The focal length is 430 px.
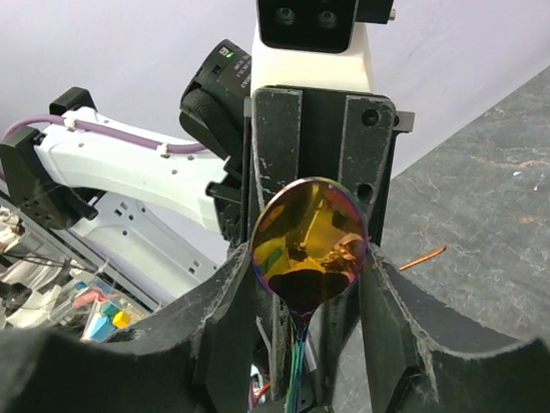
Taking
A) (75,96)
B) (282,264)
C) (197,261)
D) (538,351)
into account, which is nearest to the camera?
(538,351)

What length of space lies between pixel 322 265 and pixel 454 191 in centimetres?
58.9

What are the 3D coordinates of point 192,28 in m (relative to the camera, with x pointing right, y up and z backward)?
(-0.127, 0.281, -0.693)

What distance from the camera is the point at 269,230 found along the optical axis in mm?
129

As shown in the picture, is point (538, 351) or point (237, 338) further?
point (237, 338)

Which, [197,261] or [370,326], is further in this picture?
[197,261]

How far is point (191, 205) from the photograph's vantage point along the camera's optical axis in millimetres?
360

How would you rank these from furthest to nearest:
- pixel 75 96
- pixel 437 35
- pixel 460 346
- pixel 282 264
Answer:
pixel 437 35 > pixel 75 96 > pixel 282 264 > pixel 460 346

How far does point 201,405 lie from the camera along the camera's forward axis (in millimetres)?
69

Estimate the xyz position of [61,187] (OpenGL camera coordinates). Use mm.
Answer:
(-204, 18, -437)

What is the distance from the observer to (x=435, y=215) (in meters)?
0.645

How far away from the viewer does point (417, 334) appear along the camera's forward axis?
0.072 metres

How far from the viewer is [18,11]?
65.0 cm

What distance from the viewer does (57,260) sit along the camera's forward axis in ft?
2.636

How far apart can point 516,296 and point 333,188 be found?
0.436m

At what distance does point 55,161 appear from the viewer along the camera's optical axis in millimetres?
404

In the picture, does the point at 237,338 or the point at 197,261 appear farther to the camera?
the point at 197,261

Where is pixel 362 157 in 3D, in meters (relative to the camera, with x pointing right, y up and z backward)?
(0.038, 0.021, -0.183)

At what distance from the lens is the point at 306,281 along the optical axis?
0.130m

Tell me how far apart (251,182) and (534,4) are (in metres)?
0.817

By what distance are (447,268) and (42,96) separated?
661mm

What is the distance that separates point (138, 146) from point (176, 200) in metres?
0.061

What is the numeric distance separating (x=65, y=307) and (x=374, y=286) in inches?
50.25
